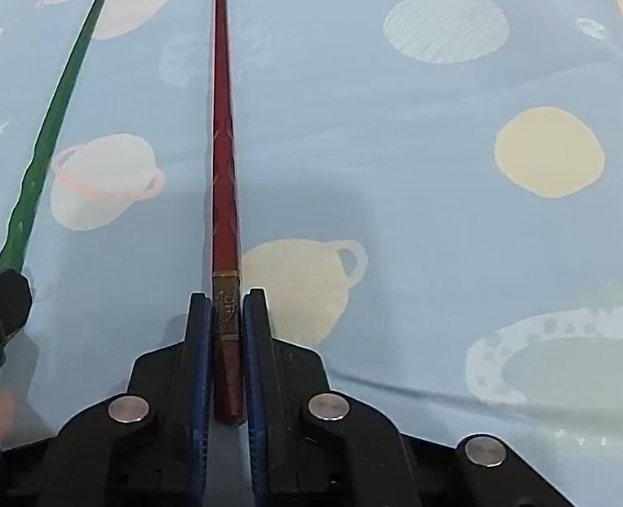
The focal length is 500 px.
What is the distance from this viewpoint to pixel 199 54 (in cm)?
18.9

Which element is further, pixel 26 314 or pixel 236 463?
pixel 26 314

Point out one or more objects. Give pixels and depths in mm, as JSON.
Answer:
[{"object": "dark red chopstick", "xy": [224, 142], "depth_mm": 156}]

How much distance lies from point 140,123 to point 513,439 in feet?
0.52

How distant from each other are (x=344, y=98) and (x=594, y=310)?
104 mm

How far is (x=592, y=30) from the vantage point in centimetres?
16.2

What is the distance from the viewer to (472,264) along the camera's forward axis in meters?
0.13

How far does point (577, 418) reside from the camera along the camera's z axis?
10.3 centimetres

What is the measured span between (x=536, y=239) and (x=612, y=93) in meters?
0.07

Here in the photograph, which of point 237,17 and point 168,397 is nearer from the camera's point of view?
point 168,397

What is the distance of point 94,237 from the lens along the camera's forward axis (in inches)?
5.93

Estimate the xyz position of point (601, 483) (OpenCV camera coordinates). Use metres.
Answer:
(0.068, 0.054, 0.094)

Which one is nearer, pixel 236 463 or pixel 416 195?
pixel 236 463

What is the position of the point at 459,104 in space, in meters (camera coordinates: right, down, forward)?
(0.049, -0.047, 0.155)

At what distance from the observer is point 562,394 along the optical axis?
107mm

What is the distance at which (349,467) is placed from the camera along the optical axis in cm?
6.8

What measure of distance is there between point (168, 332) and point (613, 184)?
0.439 ft

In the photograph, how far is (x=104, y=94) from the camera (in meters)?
0.19
